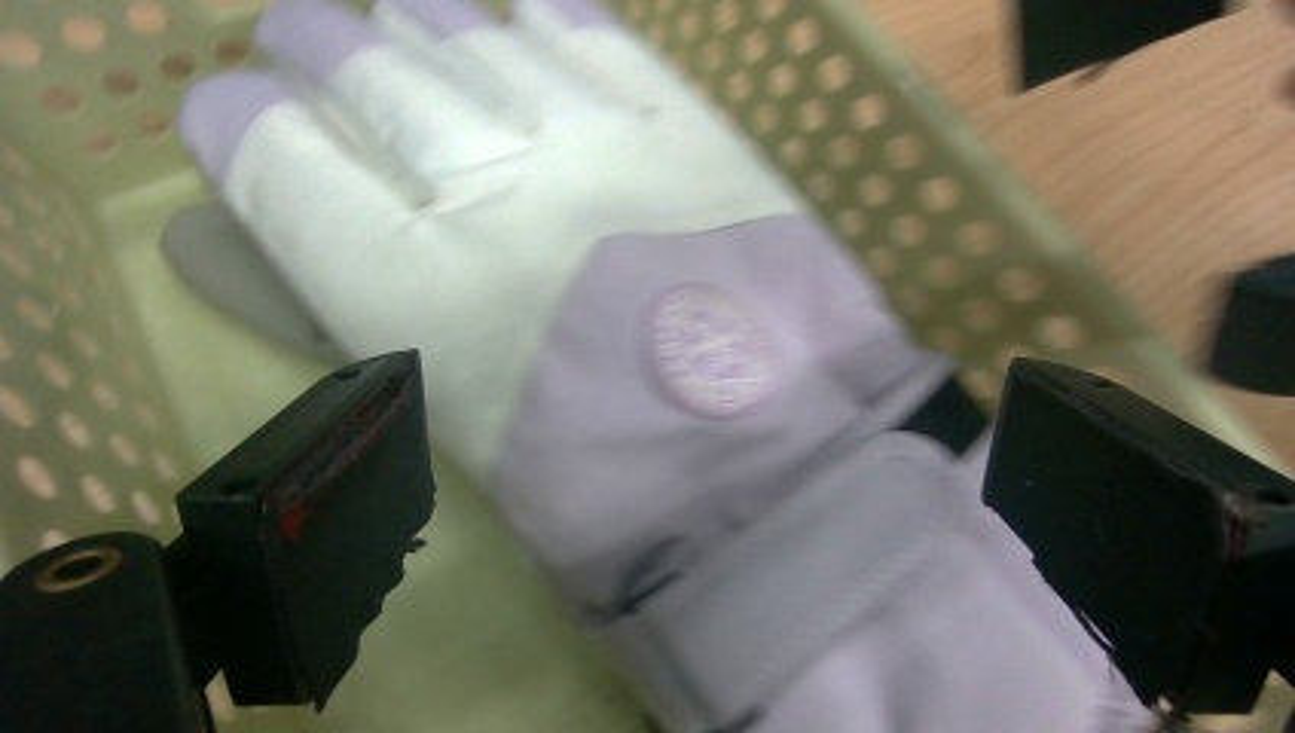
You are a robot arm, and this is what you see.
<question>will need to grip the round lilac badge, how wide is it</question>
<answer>about 2.7 cm</answer>
